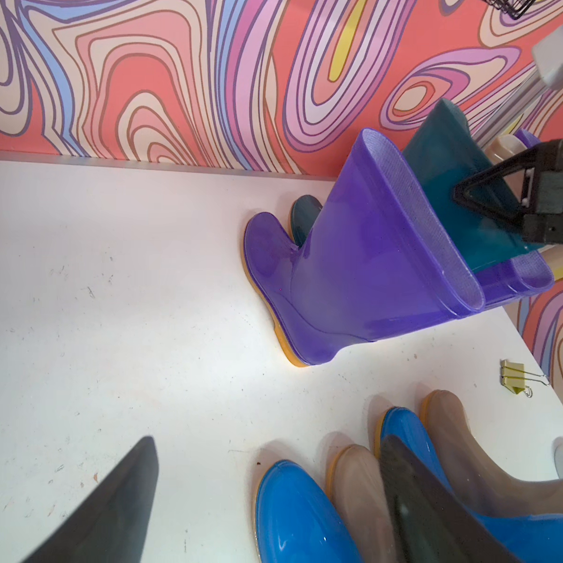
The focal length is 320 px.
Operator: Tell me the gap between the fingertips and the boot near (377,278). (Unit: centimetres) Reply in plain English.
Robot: 22.5 centimetres from the fingertips.
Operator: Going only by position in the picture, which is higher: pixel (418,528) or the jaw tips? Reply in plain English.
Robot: In the picture, the jaw tips appear higher than pixel (418,528).
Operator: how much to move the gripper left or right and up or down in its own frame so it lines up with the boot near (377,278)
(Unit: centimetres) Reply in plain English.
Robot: Move 10.1 centimetres right and 4.4 centimetres down.
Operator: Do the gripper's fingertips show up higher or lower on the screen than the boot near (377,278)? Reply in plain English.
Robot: The gripper's fingertips are lower in the picture.
